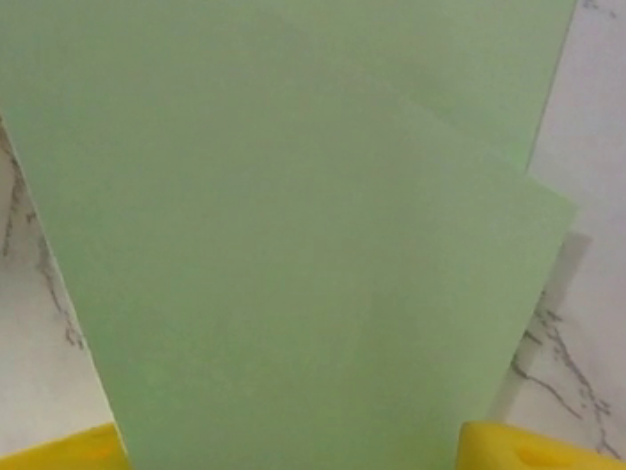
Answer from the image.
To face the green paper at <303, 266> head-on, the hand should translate 0.2 cm left and 2.1 cm up.
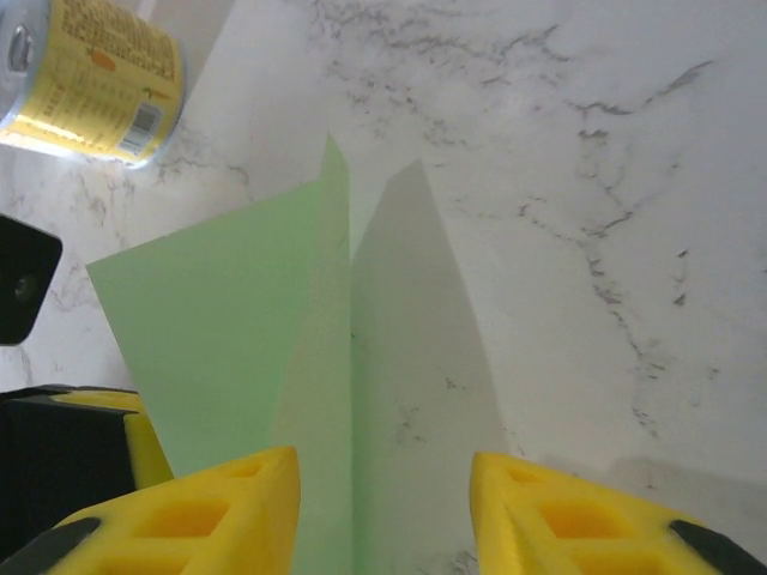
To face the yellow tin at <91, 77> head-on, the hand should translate 12.9 cm left and 7.2 cm up.
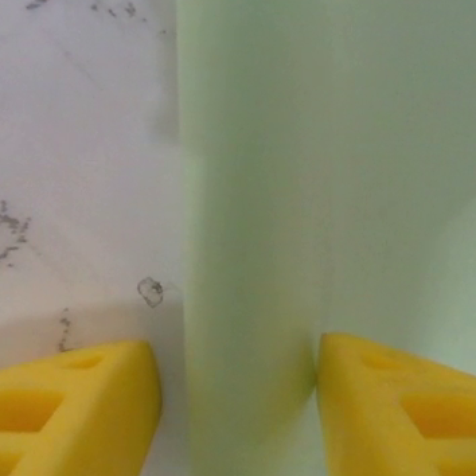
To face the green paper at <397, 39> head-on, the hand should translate 2.9 cm right and 5.1 cm up.
